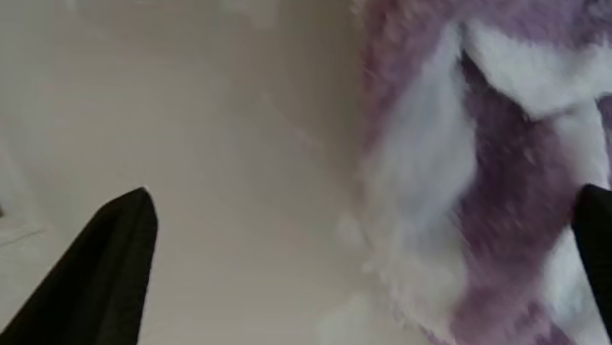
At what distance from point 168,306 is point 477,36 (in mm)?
109

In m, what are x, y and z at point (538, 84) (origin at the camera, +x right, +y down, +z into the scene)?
(0.045, -0.017, 0.125)

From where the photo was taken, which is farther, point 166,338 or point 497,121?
point 166,338

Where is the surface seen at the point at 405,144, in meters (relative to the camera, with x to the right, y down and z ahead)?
(0.018, -0.005, 0.119)

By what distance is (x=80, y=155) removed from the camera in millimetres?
158

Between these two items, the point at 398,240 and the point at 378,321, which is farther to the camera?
the point at 378,321

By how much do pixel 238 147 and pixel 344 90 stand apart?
0.098 ft

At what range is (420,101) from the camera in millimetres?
118

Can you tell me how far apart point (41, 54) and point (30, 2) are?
0.011m

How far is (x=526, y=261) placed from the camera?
12.5cm

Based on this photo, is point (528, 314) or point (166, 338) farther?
point (166, 338)

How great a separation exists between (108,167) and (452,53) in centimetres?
8.8

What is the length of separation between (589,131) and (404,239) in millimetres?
43

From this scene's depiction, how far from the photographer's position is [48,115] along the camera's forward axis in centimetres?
15.3

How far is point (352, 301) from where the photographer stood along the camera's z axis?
18.5 centimetres

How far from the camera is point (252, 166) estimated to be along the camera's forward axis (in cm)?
16.5

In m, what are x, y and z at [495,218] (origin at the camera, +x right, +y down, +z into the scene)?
(0.038, 0.009, 0.128)

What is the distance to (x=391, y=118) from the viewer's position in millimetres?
117

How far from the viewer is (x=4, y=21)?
0.145 m

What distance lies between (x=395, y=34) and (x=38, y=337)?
0.075 metres

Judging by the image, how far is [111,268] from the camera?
3.52 inches
